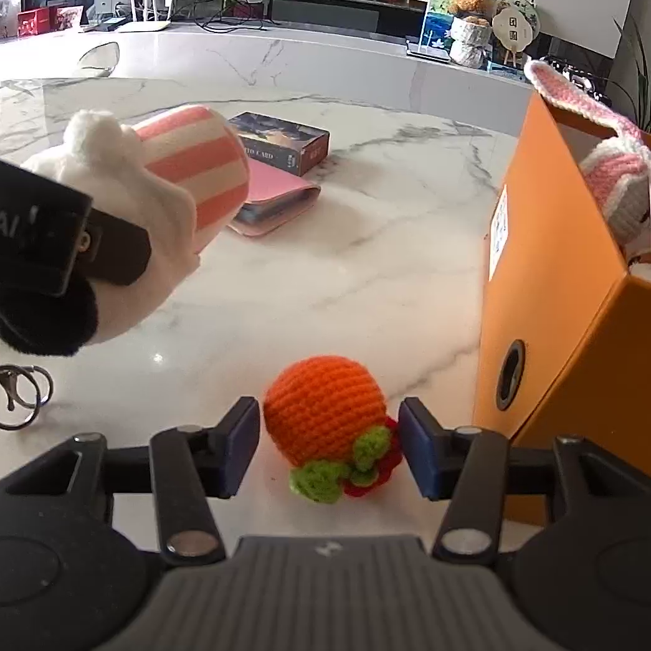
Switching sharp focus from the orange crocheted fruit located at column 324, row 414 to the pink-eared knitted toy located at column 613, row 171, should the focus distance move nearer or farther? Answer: Farther.
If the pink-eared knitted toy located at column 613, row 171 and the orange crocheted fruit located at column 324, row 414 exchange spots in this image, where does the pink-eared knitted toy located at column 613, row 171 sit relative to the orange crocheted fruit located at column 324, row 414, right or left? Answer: Left.
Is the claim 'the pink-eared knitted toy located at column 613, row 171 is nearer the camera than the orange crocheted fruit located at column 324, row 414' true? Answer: No.
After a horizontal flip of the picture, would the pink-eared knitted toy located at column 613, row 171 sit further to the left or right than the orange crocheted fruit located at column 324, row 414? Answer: Left.
